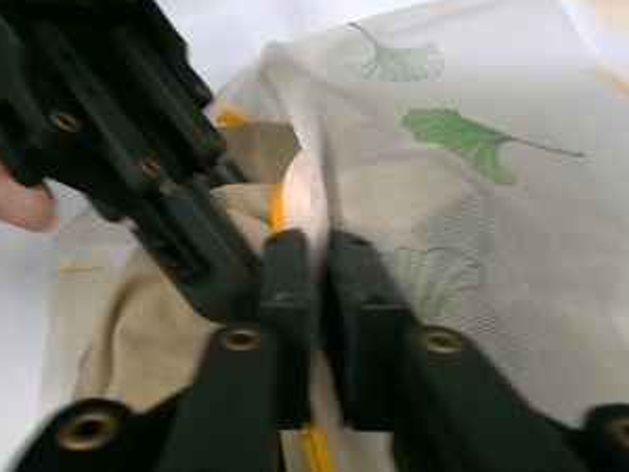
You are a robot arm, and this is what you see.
[INFO] extra depth of the point at <617, 17> over the point at <288, 313>: 210 millimetres
[INFO] the point at <95, 3> depth from viewpoint: 121 millimetres
[INFO] depth of the point at <57, 131>: 103 millimetres
[INFO] excess range of the point at <61, 305> relative to the point at <30, 166>: 98 millimetres
[INFO] viewer distance to the point at <432, 66>: 267 millimetres
